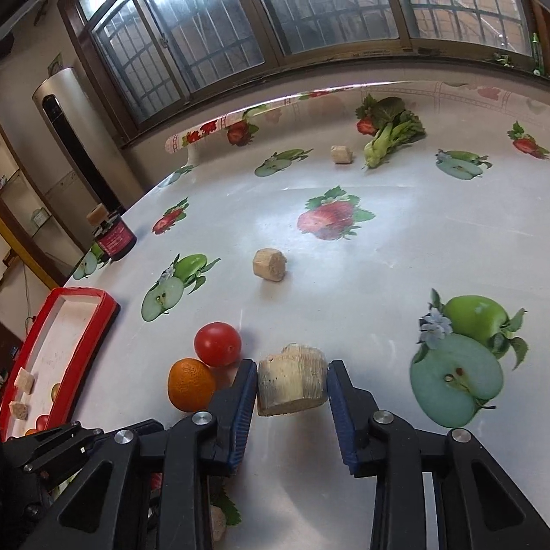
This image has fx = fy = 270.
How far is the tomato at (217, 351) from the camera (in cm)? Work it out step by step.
True span ≈ 3.0 cm
Endpoints: (217, 322), (217, 368)
Apparent span = 368 − 322 = 46 px
Depth = focal length × true span / apparent span = 270 × 3.0 / 46 = 17.6 cm
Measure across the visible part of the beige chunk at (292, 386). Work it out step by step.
True span ≈ 3.4 cm
Endpoints: (292, 413), (293, 343)
Apparent span = √((293 − 292)² + (413 − 343)²) = 70 px
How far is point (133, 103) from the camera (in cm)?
138.7
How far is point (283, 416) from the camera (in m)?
0.147
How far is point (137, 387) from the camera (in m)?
0.193
